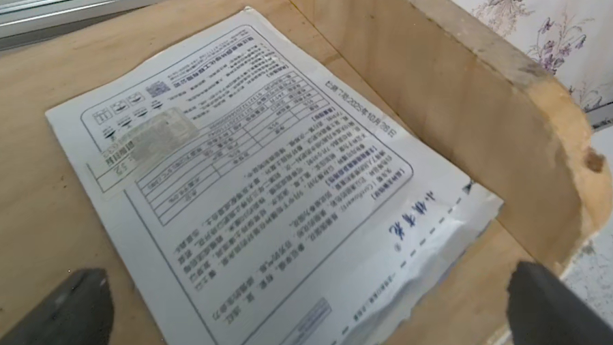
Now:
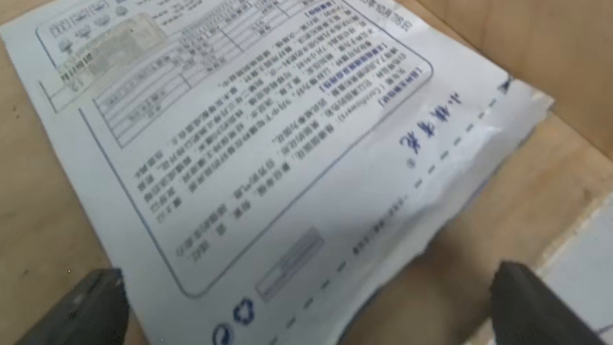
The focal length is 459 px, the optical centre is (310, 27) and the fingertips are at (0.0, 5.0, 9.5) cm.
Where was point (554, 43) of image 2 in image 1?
[502, 168]
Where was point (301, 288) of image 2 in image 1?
out of view
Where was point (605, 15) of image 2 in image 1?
[536, 157]
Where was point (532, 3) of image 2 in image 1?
[487, 137]
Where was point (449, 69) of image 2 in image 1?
[425, 171]
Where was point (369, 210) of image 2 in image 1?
[365, 284]
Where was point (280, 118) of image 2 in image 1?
[295, 206]
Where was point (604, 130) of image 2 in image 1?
[537, 243]
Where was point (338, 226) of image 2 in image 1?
[342, 297]
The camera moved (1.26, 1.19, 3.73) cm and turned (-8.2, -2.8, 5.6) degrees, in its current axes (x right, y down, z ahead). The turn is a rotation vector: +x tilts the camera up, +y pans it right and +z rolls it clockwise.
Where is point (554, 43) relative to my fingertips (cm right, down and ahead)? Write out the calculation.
Match in image 1: (502, 168)
Lens distortion: small, but non-square pixels can throw off triangulation
Depth: about 11.3 cm
Right of the camera = (x - centre x) * depth / focal length = (554 - 310) * 11.3 / 459 = 6.0 cm
Down from the camera = (y - centre y) * depth / focal length = (43 - 27) * 11.3 / 459 = 0.4 cm
From the fingertips = (right, down, depth) - fingertips = (6.0, 0.4, 11.3) - (0.0, 5.0, 9.5) = (6.0, -4.6, 1.8) cm
Would closing now pinch that exact spot? no
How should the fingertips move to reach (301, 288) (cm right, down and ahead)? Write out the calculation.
Match in image 1: out of view, so can't triangulate
Depth: about 9.9 cm
Right of the camera: about -0.2 cm
Down from the camera: about 5.3 cm
From the fingertips = (right, down, depth) - fingertips = (-0.2, 5.3, 9.9) - (0.0, 5.0, 9.5) = (-0.2, 0.3, 0.4) cm
Would closing now pinch that exact spot? yes
